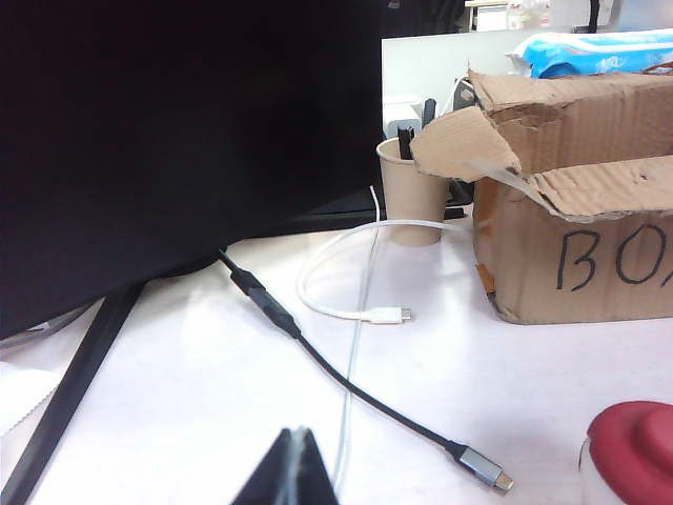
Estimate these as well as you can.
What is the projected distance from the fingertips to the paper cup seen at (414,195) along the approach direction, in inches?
That'd be 14.0 inches.
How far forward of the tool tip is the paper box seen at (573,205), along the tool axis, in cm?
16.5 centimetres forward.
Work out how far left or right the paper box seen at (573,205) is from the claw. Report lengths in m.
I'd say 0.125 metres right.
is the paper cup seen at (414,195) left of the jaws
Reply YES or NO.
NO
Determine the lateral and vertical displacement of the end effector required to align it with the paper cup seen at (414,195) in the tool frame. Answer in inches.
Go 2.8 inches right and 3.5 inches down.
